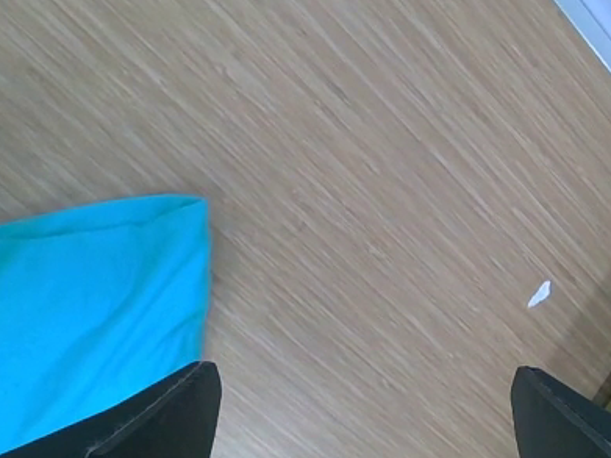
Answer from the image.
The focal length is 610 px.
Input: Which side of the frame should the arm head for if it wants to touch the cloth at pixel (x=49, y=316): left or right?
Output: Left
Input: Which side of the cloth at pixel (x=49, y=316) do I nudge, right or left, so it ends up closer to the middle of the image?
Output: Left
